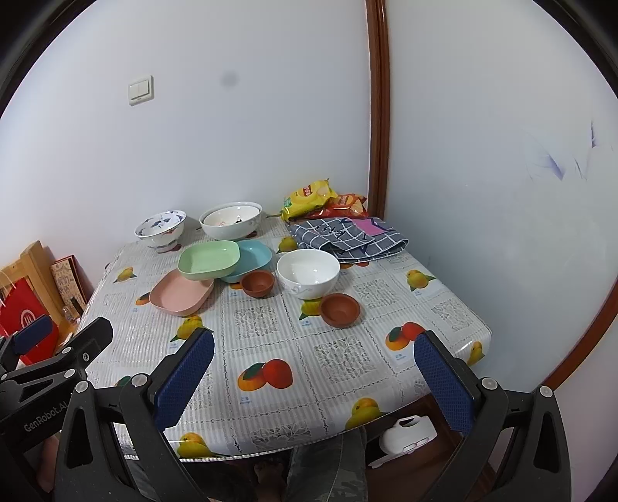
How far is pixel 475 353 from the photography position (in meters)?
0.35

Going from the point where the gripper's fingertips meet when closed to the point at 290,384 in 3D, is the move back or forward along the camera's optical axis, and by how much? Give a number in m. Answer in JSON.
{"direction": "forward", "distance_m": 0.186}

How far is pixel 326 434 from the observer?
26.9 centimetres

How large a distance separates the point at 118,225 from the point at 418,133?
106.4cm

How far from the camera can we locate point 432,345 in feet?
0.30

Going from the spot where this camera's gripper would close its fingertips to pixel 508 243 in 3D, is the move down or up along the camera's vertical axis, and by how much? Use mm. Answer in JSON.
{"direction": "up", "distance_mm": 81}

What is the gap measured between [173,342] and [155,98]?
0.71 meters

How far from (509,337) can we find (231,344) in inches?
24.42

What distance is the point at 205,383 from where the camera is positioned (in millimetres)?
305

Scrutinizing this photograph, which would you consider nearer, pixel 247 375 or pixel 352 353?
pixel 247 375

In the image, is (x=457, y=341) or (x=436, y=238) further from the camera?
(x=436, y=238)

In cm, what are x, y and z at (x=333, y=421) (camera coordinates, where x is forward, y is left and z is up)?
(27.1, -2.7, -21.4)

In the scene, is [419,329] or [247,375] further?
[419,329]

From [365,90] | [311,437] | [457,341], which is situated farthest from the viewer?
[365,90]

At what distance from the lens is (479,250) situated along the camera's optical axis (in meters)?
0.50

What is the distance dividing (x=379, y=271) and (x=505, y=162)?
15.72 inches

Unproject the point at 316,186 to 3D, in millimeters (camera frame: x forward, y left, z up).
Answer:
(727, -8, 244)

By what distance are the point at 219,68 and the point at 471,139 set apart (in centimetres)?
74.0

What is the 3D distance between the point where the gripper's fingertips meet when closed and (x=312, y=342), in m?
0.27

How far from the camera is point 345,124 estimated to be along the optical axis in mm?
737

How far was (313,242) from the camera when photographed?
54.1 centimetres

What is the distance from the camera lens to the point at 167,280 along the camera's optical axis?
0.48m

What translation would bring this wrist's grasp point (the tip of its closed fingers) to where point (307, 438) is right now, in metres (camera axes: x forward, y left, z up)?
(0.132, 0.010, -0.202)

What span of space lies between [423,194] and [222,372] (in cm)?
70.3

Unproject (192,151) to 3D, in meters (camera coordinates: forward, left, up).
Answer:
(0.633, 0.386, 0.357)

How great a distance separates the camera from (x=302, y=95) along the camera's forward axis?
25.25 inches

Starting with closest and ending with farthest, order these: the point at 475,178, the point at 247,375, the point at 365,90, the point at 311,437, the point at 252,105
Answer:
the point at 311,437, the point at 247,375, the point at 475,178, the point at 252,105, the point at 365,90
